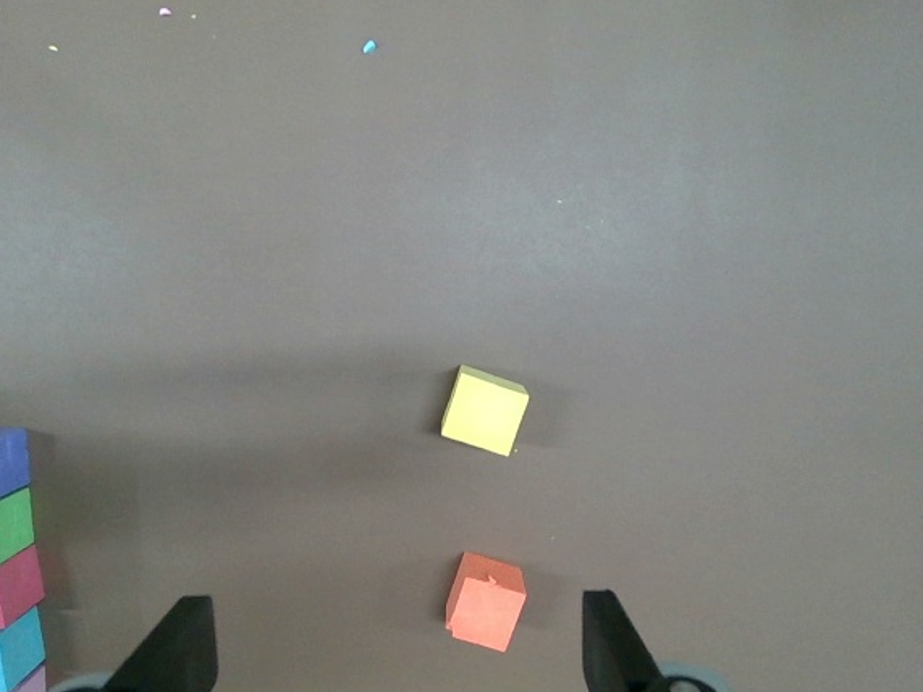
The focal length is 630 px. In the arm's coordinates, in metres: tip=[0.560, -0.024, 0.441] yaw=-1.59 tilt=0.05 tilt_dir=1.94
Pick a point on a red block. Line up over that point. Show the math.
Red block: at (487, 600)
Where the gripper would land: (446, 373)
Offset right in the image ≈ 0.036 m
Offset up in the image ≈ -0.203 m
Image right, in the arm's axes = (cos(yaw), sin(yaw)) = (cos(-1.59), sin(-1.59)) = (-0.019, -1.000)
Image up, in the arm's axes = (-sin(yaw), cos(yaw)) = (1.000, -0.019)
Move = offset right * image right + offset up * image up = 0.036 * (-0.019, -1.000) + (-0.203) * (1.000, -0.019) = (-0.204, -0.032) m
Target = tip + move = (0.560, -0.024) + (-0.204, -0.032) = (0.356, -0.056) m
Length of the move = sqrt((-0.204)^2 + (-0.032)^2) = 0.206 m
Lined up to begin with (within 0.02 m)? 0.206 >= 0.02, so no
